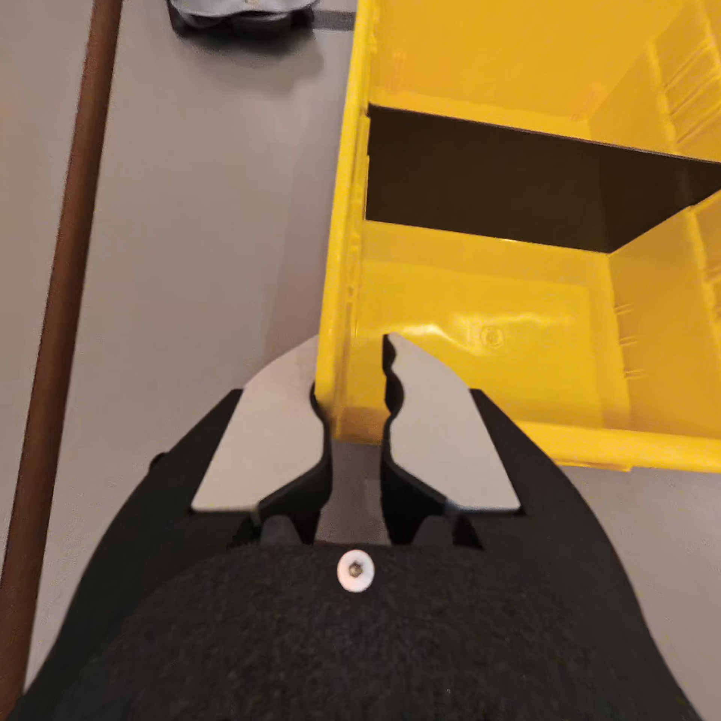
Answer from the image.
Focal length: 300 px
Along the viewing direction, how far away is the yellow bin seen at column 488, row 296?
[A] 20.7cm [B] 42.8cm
A
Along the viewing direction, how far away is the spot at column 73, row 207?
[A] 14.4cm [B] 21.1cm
B
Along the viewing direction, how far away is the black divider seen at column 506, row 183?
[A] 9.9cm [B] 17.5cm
B
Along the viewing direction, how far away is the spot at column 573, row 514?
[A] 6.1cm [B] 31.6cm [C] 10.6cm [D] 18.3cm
A
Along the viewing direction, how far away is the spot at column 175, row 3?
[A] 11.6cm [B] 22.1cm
B
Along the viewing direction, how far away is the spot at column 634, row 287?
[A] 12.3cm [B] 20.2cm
B
